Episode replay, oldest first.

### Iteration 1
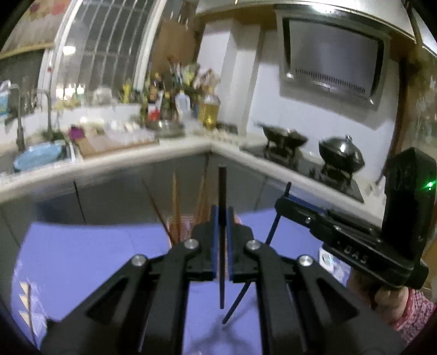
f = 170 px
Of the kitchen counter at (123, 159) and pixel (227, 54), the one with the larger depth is pixel (227, 54).
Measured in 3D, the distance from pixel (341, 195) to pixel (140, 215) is 979 mm.
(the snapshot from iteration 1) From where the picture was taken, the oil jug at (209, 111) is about 1121 mm away.
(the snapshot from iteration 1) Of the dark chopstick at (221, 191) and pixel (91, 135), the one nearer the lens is the dark chopstick at (221, 191).

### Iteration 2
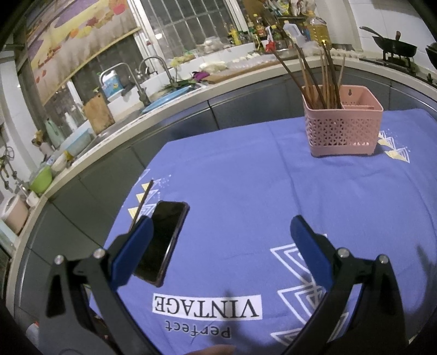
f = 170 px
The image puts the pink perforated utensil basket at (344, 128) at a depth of 238 mm.
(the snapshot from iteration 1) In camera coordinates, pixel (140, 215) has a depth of 740 mm.
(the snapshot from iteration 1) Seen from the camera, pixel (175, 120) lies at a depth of 1082 mm.
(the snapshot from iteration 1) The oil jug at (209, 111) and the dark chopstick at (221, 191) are 1107 mm apart.
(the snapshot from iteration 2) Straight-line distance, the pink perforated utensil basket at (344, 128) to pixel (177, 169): 391 mm.
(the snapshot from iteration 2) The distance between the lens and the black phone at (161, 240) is 265 mm.
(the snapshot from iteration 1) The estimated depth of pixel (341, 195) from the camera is 652 mm.
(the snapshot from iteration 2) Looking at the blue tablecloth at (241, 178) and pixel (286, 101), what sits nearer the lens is the blue tablecloth at (241, 178).
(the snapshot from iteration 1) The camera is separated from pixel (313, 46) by 742 mm.
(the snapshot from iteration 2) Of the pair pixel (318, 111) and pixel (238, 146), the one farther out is pixel (238, 146).
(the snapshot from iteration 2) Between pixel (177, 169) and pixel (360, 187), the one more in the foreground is pixel (360, 187).
